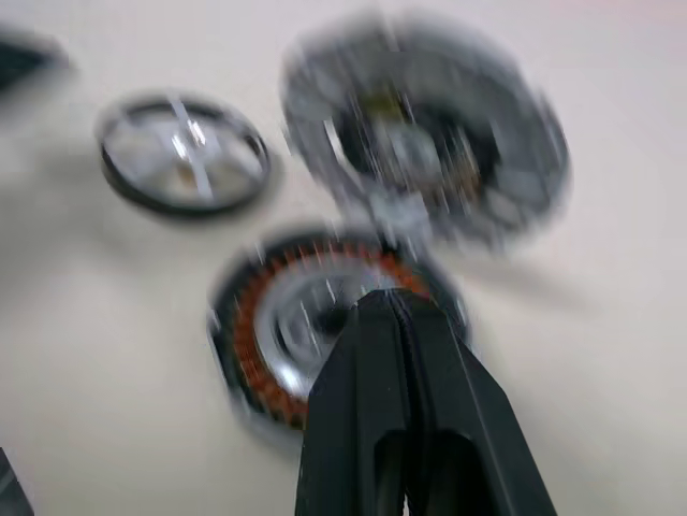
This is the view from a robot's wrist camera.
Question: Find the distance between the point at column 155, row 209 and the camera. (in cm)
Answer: Approximately 19.8 cm.

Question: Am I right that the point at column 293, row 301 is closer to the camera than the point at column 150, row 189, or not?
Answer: Yes.

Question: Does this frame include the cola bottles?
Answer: No.

